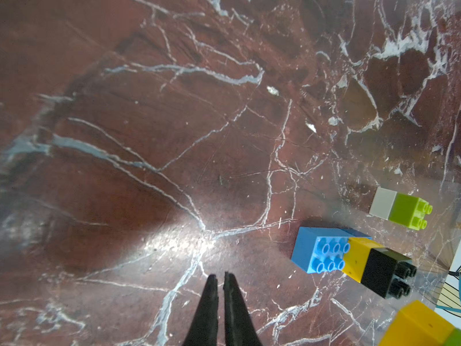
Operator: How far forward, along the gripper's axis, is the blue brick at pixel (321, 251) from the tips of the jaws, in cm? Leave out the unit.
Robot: 5.6
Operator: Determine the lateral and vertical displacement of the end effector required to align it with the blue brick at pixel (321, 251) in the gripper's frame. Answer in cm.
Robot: right by 8.7, down by 4.3
